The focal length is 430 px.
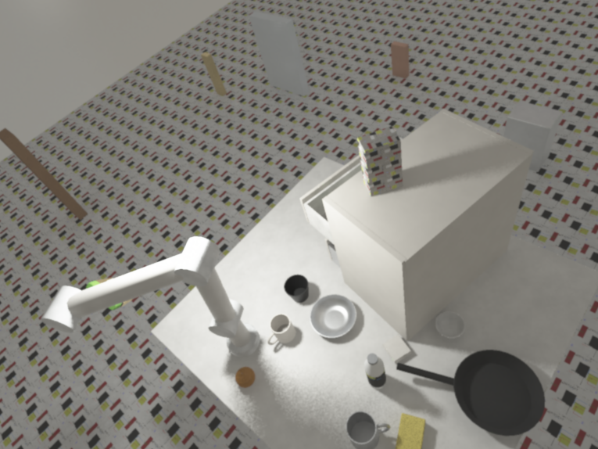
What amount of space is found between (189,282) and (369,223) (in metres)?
0.502

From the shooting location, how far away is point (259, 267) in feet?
5.687

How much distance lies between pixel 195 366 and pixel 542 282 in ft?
4.032

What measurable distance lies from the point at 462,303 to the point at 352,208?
57.5 cm

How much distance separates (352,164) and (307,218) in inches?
10.08

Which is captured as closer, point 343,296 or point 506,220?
point 506,220

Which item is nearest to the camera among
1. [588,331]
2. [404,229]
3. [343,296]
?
[404,229]

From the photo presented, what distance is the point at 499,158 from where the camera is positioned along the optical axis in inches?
46.82

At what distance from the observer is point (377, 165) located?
3.672 feet

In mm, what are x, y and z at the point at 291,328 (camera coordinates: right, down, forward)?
(-24, 357, 1475)

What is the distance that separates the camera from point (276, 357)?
148.1 cm

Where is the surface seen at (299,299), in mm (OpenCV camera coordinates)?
(3, 271, 1555)

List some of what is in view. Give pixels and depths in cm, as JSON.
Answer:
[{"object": "box", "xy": [381, 160], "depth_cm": 111.0}, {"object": "sponge", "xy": [410, 435], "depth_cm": 121.1}, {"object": "mug", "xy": [280, 326], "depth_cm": 154.4}, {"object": "bottle", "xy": [375, 371], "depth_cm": 123.9}]

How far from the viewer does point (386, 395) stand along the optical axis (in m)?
1.325

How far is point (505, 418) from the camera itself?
121.4 centimetres

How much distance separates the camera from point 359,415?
4.084ft

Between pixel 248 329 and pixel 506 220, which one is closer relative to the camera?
pixel 506 220

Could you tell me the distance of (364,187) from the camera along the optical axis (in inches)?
48.53
